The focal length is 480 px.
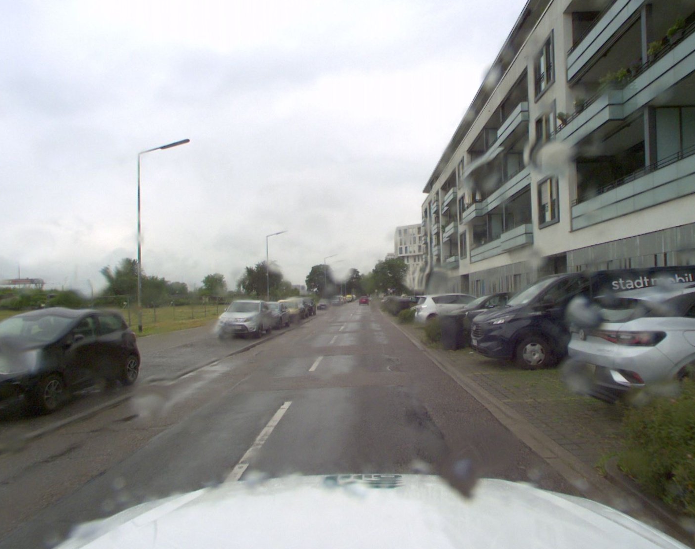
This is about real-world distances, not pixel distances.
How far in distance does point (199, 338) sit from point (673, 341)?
18.4m

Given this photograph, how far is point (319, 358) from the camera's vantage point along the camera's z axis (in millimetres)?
12623

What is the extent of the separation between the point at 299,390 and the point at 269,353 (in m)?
7.12

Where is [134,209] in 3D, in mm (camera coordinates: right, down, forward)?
(-9603, -2841, 21775)

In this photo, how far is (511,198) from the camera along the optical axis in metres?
32.6

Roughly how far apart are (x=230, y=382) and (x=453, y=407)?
5.00 metres

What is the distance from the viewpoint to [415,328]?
23.5 m

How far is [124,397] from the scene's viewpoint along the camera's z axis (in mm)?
8292

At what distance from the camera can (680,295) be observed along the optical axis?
5.00 m

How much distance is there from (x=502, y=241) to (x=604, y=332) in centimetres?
2793

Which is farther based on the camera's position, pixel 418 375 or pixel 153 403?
pixel 418 375

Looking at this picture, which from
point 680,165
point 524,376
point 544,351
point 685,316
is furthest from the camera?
point 680,165

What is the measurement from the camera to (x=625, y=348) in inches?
194

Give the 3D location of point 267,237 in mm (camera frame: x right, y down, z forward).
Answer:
(-8720, -3855, 52050)

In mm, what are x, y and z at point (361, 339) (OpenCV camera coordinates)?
(502, 2439, 17781)

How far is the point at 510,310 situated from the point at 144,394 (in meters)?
7.32

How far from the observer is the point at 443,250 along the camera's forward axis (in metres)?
60.0

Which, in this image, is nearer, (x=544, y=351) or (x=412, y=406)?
(x=412, y=406)

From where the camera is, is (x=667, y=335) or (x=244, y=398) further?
(x=244, y=398)

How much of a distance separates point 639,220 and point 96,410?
58.2ft

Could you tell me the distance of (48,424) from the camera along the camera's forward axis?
6607mm

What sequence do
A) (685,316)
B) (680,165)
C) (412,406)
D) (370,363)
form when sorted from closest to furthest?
(685,316)
(412,406)
(370,363)
(680,165)

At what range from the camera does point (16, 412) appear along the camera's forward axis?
6615mm
